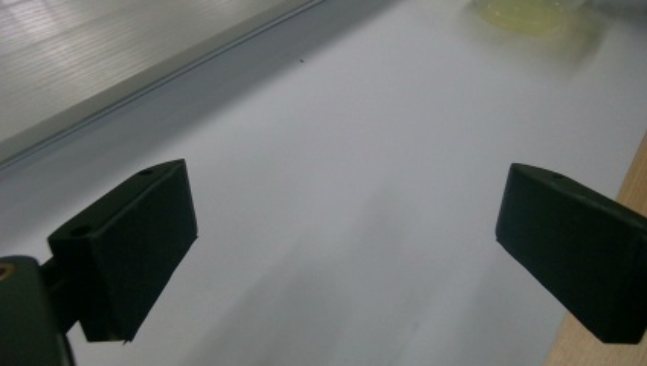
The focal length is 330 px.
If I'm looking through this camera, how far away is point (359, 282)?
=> About 0.143 m.
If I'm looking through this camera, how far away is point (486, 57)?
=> About 0.245 m.
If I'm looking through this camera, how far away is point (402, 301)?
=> About 0.140 m.
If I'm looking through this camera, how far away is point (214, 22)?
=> About 0.221 m.
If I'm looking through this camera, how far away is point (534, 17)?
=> About 0.284 m.
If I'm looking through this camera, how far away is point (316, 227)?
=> About 0.156 m.
